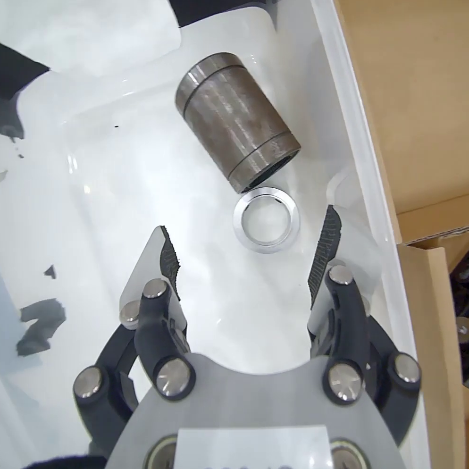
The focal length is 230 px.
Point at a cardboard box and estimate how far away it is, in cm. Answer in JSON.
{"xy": [467, 74], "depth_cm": 16.3}
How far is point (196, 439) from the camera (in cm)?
4.6
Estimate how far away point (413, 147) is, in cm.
16.9
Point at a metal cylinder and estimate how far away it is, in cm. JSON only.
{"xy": [219, 100], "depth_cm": 12.3}
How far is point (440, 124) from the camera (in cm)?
16.7
